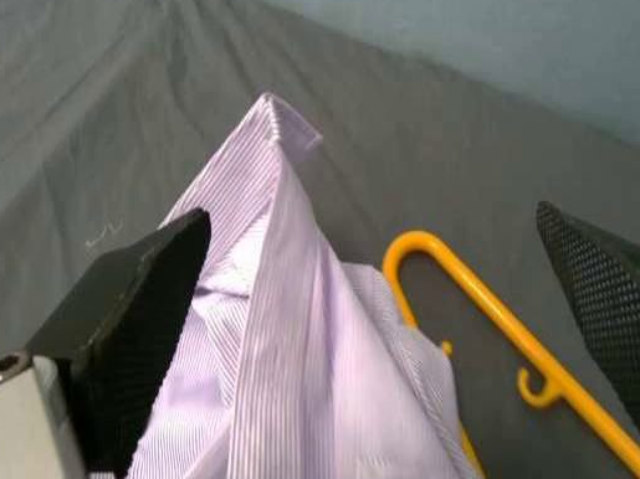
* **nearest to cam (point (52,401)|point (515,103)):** point (52,401)
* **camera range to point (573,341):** 10.9 in
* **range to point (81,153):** 15.7 in
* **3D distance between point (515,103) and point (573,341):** 7.9 in
